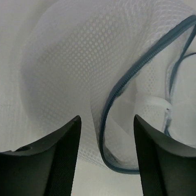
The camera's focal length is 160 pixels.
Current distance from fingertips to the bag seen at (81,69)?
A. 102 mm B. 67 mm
B. 67 mm
